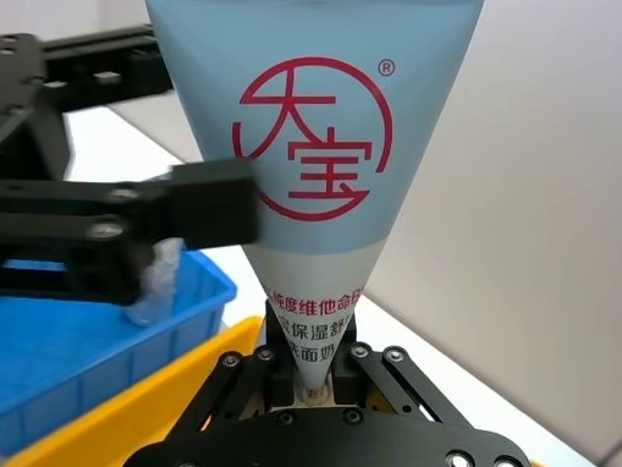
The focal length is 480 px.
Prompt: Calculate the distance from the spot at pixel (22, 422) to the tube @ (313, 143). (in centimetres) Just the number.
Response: 36.4

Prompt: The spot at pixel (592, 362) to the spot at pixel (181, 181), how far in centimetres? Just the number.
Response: 50.8

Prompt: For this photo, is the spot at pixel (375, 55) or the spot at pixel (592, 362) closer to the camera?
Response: spot at pixel (375, 55)

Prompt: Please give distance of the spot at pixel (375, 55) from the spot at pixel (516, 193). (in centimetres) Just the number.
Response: 41.1

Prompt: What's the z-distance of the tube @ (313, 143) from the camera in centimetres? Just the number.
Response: 10.5

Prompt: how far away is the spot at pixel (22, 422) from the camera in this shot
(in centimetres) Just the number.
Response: 34.9

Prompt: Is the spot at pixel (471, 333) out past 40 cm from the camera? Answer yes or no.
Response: Yes.

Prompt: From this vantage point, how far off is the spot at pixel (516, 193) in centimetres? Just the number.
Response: 46.7

